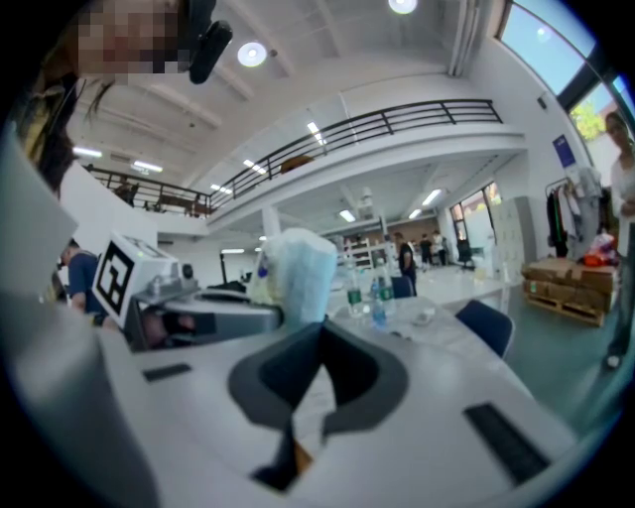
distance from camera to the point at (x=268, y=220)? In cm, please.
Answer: That's 286.3cm.
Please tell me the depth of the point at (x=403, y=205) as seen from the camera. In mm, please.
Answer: Maybe 5299mm.
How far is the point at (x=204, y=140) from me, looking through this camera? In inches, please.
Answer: 164.2in, roughly.
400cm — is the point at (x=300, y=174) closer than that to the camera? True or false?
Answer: True.
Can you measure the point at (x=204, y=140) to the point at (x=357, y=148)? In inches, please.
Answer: I'd say 243.0in.
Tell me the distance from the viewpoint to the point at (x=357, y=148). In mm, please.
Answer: Looks like 2110mm.
